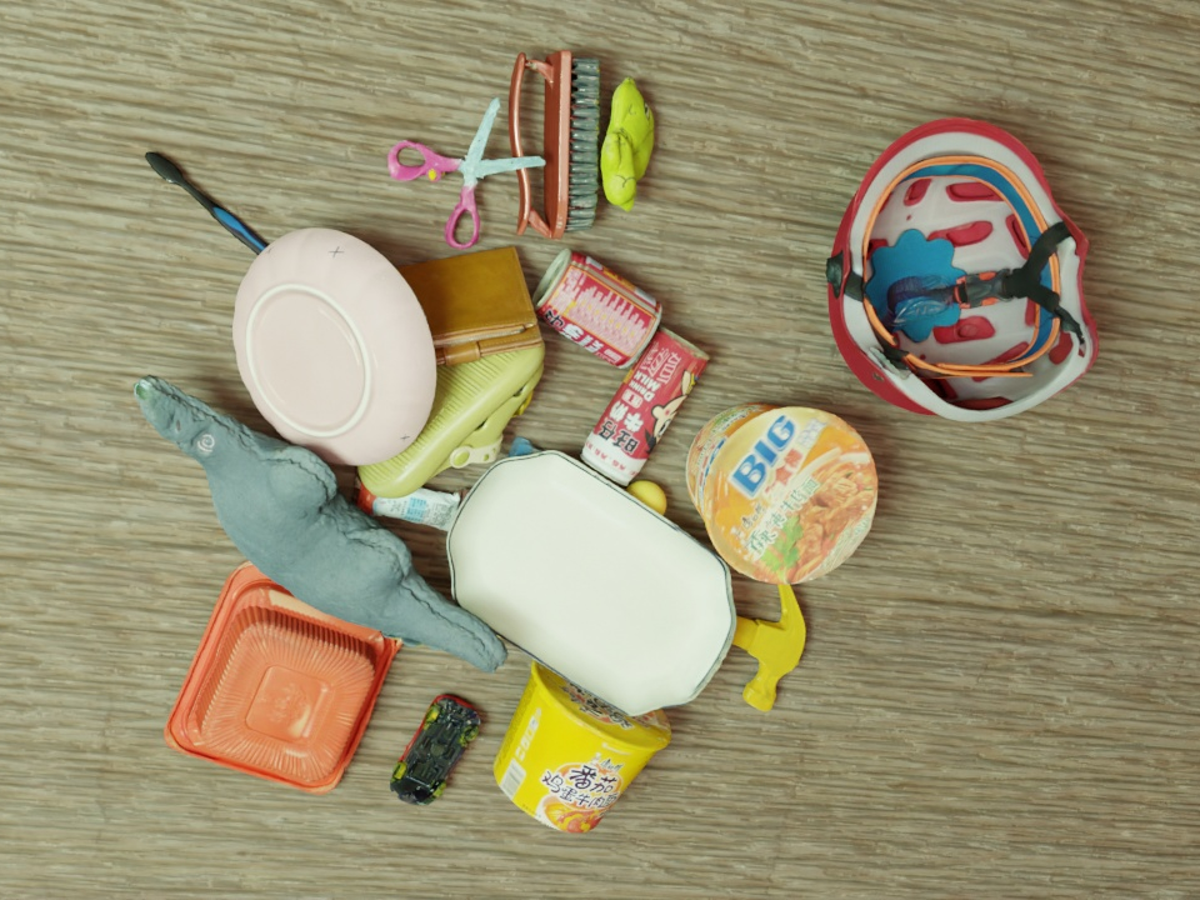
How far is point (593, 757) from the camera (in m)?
0.955
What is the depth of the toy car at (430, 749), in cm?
103.9
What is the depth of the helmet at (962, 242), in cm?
96.0
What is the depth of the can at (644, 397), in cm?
98.7
